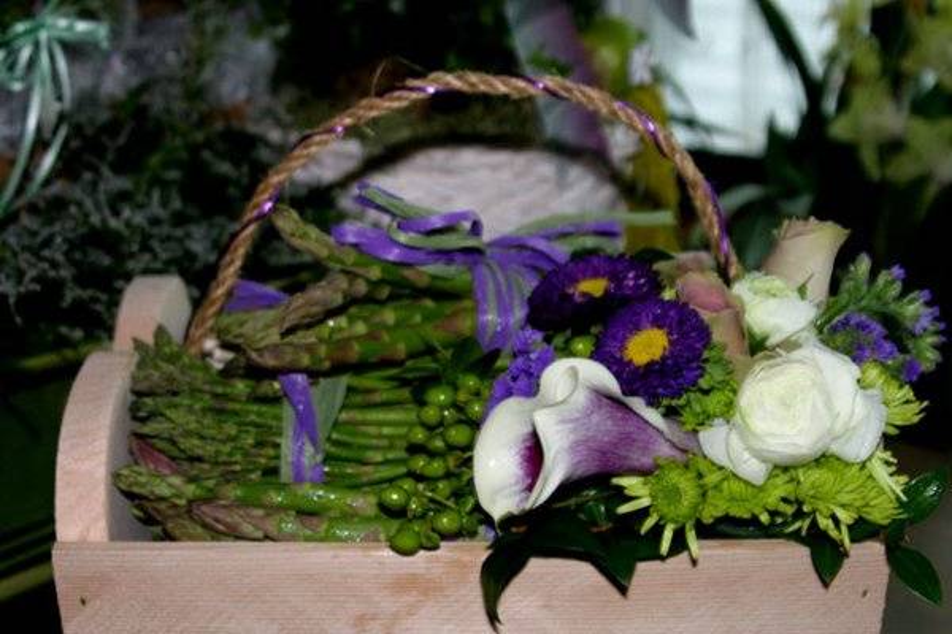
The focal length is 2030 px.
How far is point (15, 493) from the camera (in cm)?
92.3
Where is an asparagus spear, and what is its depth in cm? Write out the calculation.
Pixel: (368, 346)
Edges: (253, 362), (475, 325)
Apparent size = sqrt((475 - 253)**2 + (362 - 325)**2) = 225 px
Physical size ~ 9.4 cm
Depth = focal length * physical size / apparent size = 2030 * 9.4 / 225 = 84.8 cm
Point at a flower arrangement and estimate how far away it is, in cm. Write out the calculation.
Pixel: (546, 401)
Edges: (134, 401), (921, 401)
Apparent size = 921 - 134 = 787 px
Physical size ~ 31.6 cm
Depth = focal length * physical size / apparent size = 2030 * 31.6 / 787 = 81.5 cm
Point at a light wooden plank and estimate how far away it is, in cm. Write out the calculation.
Pixel: (95, 454)
Edges: (88, 541), (103, 352)
Apparent size = sqrt((103 - 88)**2 + (541 - 352)**2) = 190 px
Physical size ~ 7.6 cm
Depth = focal length * physical size / apparent size = 2030 * 7.6 / 190 = 81.2 cm
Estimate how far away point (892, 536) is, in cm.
79.5
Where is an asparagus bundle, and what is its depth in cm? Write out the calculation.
Pixel: (245, 438)
Edges: (130, 444), (470, 469)
Apparent size = sqrt((470 - 130)**2 + (469 - 444)**2) = 341 px
Physical size ~ 14.1 cm
Depth = focal length * physical size / apparent size = 2030 * 14.1 / 341 = 83.9 cm
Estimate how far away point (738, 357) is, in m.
0.79
